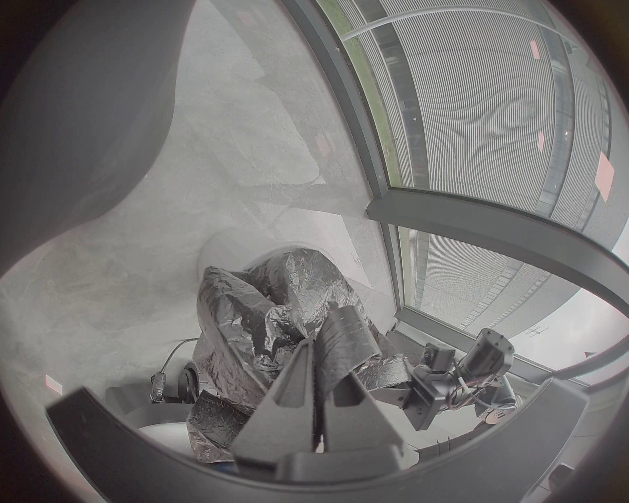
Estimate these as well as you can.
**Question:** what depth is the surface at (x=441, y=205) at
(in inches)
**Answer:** 19.7 in

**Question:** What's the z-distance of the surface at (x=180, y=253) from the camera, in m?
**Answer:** 0.300 m

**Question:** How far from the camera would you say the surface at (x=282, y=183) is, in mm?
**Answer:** 416 mm

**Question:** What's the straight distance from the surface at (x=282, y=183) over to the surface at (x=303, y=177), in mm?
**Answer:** 69 mm

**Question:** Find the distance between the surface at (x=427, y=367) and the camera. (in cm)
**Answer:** 16.3 cm

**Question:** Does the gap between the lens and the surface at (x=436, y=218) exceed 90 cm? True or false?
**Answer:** False

